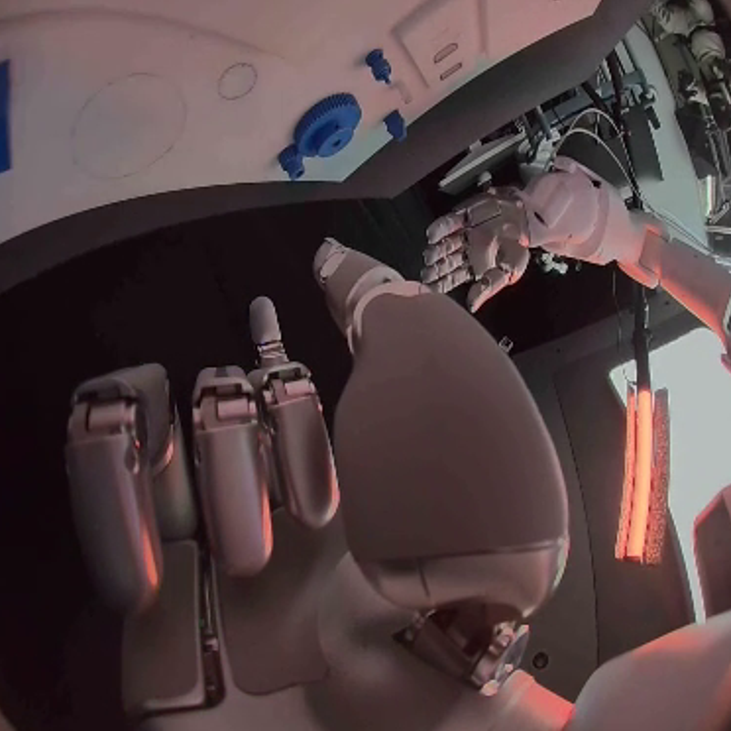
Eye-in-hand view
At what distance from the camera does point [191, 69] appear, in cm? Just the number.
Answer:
7.6
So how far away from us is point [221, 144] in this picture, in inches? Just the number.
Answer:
5.6
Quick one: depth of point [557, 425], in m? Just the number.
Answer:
1.834
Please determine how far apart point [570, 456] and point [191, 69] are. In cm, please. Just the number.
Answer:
227.2
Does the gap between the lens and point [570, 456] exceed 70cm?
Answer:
Yes
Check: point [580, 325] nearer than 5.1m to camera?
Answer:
Yes
